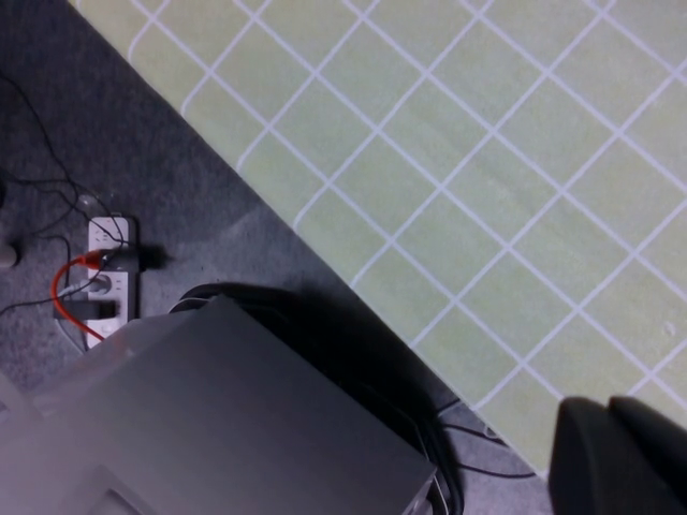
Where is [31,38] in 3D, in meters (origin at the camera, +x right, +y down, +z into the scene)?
(-0.566, -0.429, 1.201)

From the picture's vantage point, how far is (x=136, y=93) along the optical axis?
45.84 inches

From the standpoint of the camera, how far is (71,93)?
3.894 ft

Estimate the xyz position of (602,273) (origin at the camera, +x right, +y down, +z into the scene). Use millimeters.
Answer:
(139, 0, 348)

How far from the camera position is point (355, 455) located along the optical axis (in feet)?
2.726

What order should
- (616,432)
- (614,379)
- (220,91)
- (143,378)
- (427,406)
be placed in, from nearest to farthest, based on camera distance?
(616,432), (614,379), (220,91), (143,378), (427,406)

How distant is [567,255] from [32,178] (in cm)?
110.5

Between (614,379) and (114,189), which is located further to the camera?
(114,189)

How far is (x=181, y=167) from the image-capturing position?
115.1cm

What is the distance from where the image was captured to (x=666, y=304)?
0.343 meters

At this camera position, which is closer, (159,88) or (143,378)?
(159,88)

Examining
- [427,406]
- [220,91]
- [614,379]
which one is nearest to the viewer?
[614,379]

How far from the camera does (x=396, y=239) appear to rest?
1.206ft

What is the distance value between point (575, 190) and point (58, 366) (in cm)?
107.7

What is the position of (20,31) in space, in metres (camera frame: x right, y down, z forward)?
(-0.588, -0.443, 1.205)

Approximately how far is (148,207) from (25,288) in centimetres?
28.0

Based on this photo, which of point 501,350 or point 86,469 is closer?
point 501,350

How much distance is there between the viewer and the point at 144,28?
1.295 feet

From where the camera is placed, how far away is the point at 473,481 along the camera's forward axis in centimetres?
108.5

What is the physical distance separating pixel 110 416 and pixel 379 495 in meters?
0.331

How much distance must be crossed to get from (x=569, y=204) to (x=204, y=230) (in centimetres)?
87.5

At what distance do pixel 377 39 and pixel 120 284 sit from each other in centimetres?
89.2

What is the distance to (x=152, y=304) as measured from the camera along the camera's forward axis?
3.825 feet
